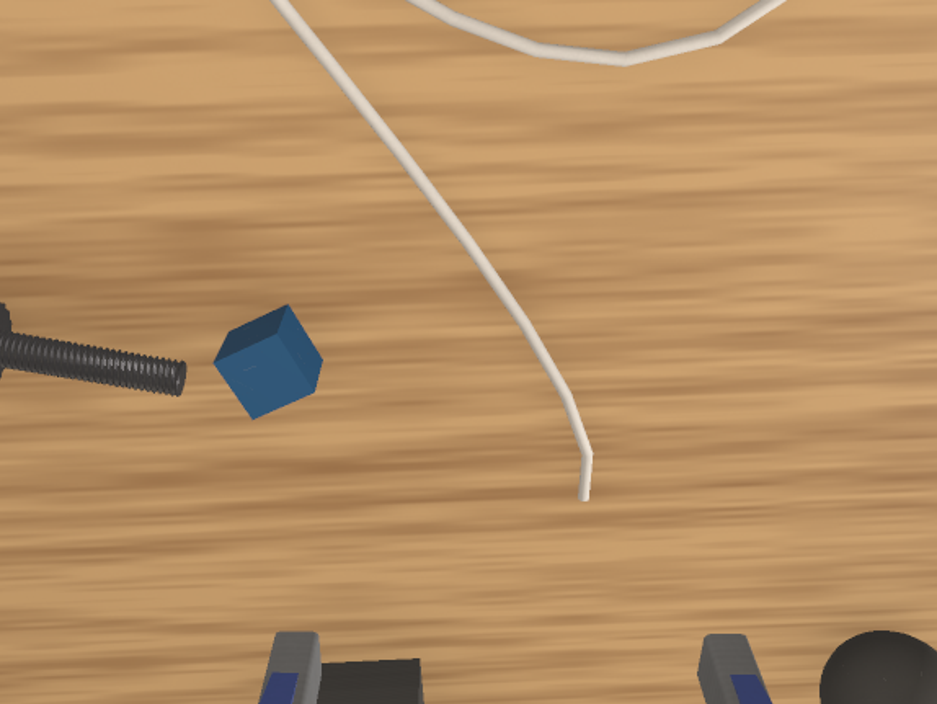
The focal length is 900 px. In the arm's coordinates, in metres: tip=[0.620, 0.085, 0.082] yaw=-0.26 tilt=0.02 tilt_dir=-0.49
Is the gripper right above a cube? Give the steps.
Cube: pixel (270, 361)
Going straight down, the gripper lands at: (484, 350)
Offset right in the picture: about -0.055 m
Offset up in the picture: about 0.006 m
Picture right, in the arm's axes = (cos(yaw), sin(yaw)) = (cos(-0.26), sin(-0.26)) = (0.966, -0.257)
Picture up, in the arm's axes = (-sin(yaw), cos(yaw)) = (0.257, 0.966)
Move = offset right * picture right + offset up * picture up = -0.055 * (0.966, -0.257) + 0.006 * (0.257, 0.966) = (-0.052, 0.020) m
Goal = tip + move = (0.620, 0.085) + (-0.052, 0.020) = (0.568, 0.105) m
Distance to move = sqrt((-0.052)^2 + 0.020^2) = 0.056 m
Lined up (within 0.02 m)? 0.056 >= 0.02, so no
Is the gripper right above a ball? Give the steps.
Ball: pixel (892, 699)
Going straight down, the gripper lands at: (484, 350)
Offset right in the picture: about 0.125 m
Offset up in the picture: about -0.100 m
Picture right, in the arm's axes = (cos(yaw), sin(yaw)) = (cos(-0.26), sin(-0.26)) = (0.966, -0.257)
Picture up, in the arm's axes = (-sin(yaw), cos(yaw)) = (0.257, 0.966)
Move = offset right * picture right + offset up * picture up = 0.125 * (0.966, -0.257) + (-0.100) * (0.257, 0.966) = (0.095, -0.129) m
Goal = tip + move = (0.620, 0.085) + (0.095, -0.129) = (0.715, -0.044) m
Distance to move = sqrt(0.095^2 + (-0.129)^2) = 0.160 m
Lined up (within 0.02 m)? 0.160 >= 0.02, so no
